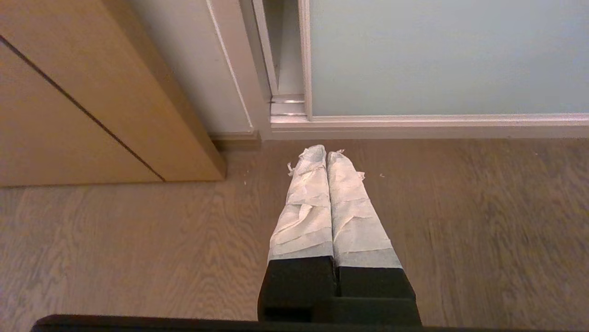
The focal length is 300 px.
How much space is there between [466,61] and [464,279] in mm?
468

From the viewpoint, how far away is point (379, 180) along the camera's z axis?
776 millimetres

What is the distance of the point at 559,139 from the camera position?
801 mm

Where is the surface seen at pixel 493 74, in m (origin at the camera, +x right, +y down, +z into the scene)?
(0.421, -0.201, 0.629)

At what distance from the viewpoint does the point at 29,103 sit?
0.49 meters

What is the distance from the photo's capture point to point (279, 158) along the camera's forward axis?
32.43 inches

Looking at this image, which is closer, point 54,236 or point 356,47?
point 356,47

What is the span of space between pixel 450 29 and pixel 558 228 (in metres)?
0.55

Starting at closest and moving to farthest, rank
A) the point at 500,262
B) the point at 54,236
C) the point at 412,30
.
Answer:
the point at 412,30
the point at 500,262
the point at 54,236

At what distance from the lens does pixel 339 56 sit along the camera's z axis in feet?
1.93

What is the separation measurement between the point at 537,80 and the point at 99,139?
0.93m

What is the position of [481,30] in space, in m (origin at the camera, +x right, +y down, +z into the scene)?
(0.335, -0.248, 0.532)

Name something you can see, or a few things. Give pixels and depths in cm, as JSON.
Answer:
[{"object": "wood floor", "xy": [138, 258], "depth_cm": 73.2}]

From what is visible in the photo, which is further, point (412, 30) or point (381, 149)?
point (381, 149)

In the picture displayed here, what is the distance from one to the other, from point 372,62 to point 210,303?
24.87 inches

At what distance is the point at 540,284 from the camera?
0.65 meters

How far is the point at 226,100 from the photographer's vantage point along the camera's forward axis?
67.0cm

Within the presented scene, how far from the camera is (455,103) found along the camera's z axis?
28.59 inches
